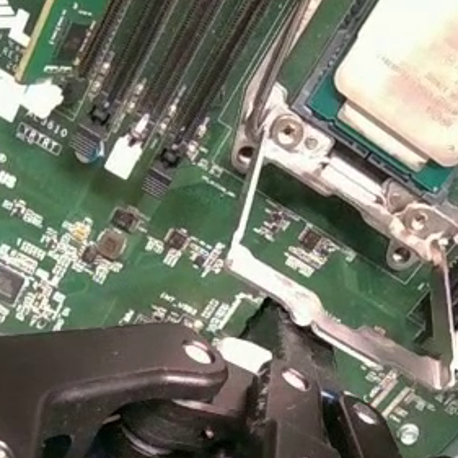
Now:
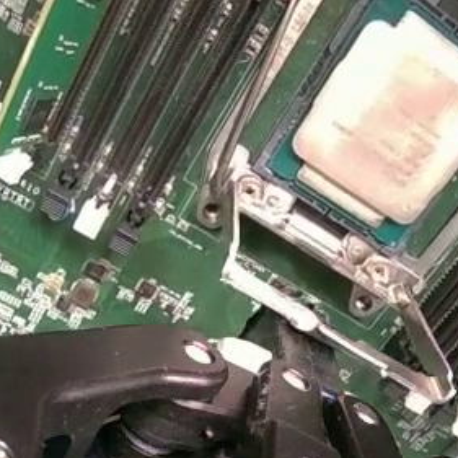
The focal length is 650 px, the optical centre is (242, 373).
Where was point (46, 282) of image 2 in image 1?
[72, 232]
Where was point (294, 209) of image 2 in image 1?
[332, 152]
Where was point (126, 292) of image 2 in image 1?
[155, 243]
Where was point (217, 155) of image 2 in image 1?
[253, 94]
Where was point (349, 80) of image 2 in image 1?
[396, 10]
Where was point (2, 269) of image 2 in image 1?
[26, 218]
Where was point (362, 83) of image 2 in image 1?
[409, 13]
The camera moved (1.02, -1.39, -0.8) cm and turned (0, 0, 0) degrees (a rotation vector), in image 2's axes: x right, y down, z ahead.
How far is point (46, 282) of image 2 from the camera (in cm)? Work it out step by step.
In image 1: (72, 232)
Lens distortion: small
Corrected for the turn = (72, 232) rotated by (0, 0, 0) degrees = (72, 232)
Disparity in y = 232 − 282 = -50 px
Pixels from centre = 232 − 373 = -141 px
Depth = (focal length × move down − pixels from centre × move ahead) / disparity = (650 × (-1.39) − (-141) × (-0.8)) / (-50) = (-903.5 − 112.8) / (-50) = -1016.3 / (-50) = 20.3 cm
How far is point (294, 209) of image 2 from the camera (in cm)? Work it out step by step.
In image 1: (332, 152)
Lens distortion: small
Corrected for the turn = (332, 152) rotated by (0, 0, 0) degrees = (332, 152)
Disparity in y = 152 − 209 = -57 px
Pixels from centre = 152 − 373 = -221 px
Depth = (focal length × move down − pixels from centre × move ahead) / disparity = (650 × (-1.39) − (-221) × (-0.8)) / (-57) = (-903.5 − 176.8) / (-57) = -1080.3 / (-57) = 19.0 cm
